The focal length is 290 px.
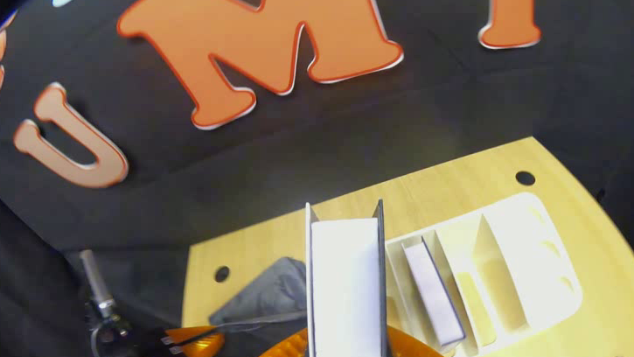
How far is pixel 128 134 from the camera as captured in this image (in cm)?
47.2

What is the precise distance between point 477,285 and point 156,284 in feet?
3.18

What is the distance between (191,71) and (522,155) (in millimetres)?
814

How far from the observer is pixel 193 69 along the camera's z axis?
391mm

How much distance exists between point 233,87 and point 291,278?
454mm

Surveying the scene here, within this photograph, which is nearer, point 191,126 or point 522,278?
point 522,278

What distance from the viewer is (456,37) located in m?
0.38

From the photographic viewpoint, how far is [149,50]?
34.4 centimetres

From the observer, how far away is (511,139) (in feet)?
2.08

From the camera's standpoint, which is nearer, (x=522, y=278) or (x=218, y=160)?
(x=522, y=278)

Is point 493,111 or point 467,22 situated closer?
point 467,22

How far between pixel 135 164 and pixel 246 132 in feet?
0.93

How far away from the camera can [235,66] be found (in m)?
0.40

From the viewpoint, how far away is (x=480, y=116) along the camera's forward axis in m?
0.55

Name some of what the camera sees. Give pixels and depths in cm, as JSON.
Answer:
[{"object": "bookshelf", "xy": [520, 262], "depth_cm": 32.0}]

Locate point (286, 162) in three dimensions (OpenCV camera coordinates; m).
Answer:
(-0.068, -0.041, 0.615)

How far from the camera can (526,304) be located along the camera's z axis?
279 mm

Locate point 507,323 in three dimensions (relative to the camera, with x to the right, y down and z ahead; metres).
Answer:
(0.330, 0.273, 0.338)
